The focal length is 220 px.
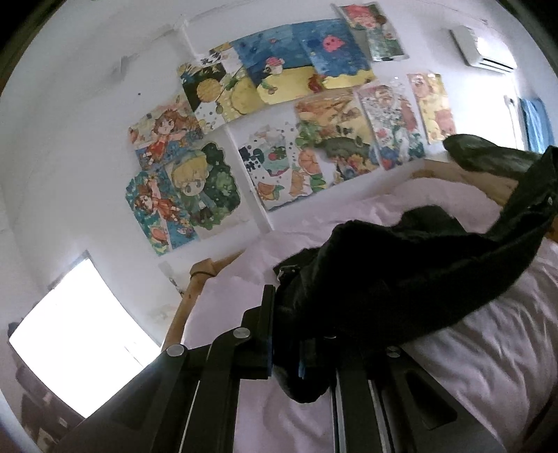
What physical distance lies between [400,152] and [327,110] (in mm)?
367

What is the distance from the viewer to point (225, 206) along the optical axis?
802 mm

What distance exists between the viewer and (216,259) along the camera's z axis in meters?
0.879

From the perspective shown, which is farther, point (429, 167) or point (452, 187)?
point (429, 167)

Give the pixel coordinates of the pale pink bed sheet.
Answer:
(488, 348)

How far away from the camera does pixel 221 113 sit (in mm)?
651

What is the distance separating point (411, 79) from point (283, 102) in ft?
2.133

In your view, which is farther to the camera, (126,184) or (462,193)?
(126,184)

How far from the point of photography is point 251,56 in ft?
1.923

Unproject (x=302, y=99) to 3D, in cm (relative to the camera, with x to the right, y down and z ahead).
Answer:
(7.8, -50.7, 67.7)

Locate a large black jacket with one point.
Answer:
(418, 265)

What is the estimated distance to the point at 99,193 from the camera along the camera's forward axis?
717 millimetres

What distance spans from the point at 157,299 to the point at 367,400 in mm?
1184

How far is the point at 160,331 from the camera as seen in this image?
1.069 m

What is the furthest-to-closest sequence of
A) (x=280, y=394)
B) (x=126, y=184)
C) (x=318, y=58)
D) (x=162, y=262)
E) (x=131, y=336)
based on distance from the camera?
(x=131, y=336)
(x=162, y=262)
(x=126, y=184)
(x=318, y=58)
(x=280, y=394)

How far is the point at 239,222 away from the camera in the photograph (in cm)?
83.0

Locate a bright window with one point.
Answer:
[70, 331]

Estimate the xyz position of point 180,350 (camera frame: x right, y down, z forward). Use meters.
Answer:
(-0.035, 0.040, 0.061)

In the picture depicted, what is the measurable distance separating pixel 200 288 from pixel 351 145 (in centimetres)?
78.8

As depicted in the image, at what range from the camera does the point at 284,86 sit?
64.4 cm
